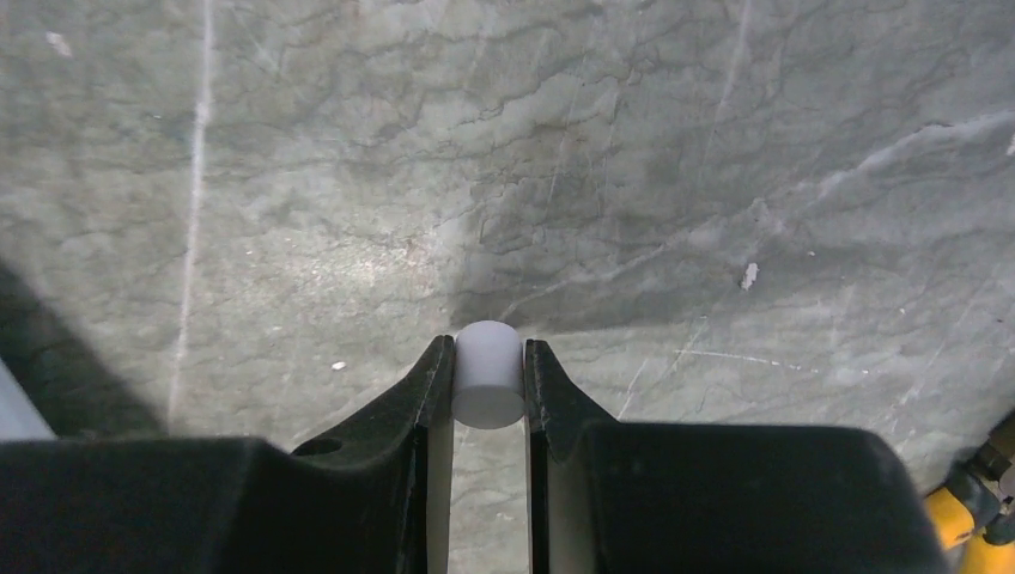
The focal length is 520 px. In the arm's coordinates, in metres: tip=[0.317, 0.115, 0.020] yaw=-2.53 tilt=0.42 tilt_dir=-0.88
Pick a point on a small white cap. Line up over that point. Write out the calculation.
Small white cap: pixel (490, 374)
Where the gripper would land: (497, 349)
Error right in the picture: about 0.000 m
Error up in the picture: about 0.005 m (as if seen from straight overhead; perspective puts the point's pixel below the landing spot)
Picture right, in the arm's axes = (cos(yaw), sin(yaw)) = (cos(-2.53), sin(-2.53)) = (-0.819, -0.574)
Picture up, in the arm's axes = (-sin(yaw), cos(yaw)) = (0.574, -0.819)
Move = error right * picture right + error up * picture up = 0.000 * (-0.819, -0.574) + 0.005 * (0.574, -0.819) = (0.003, -0.004) m
Goal = tip + move = (0.317, 0.115) + (0.003, -0.004) = (0.320, 0.111) m
Distance to move = sqrt(0.003^2 + (-0.004)^2) = 0.005 m
Already lined up (within 0.02 m)? 0.005 < 0.02, so yes
